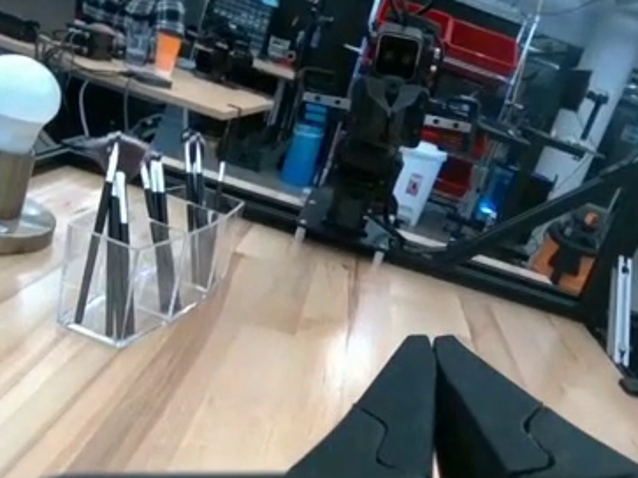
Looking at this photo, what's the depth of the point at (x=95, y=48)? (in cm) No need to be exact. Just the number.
204
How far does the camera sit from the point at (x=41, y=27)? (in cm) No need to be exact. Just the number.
217
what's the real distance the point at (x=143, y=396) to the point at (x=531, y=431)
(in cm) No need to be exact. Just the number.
35
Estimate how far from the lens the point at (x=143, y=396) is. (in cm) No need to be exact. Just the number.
38
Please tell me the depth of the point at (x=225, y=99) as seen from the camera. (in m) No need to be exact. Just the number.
2.16
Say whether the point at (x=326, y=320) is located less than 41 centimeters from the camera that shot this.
no
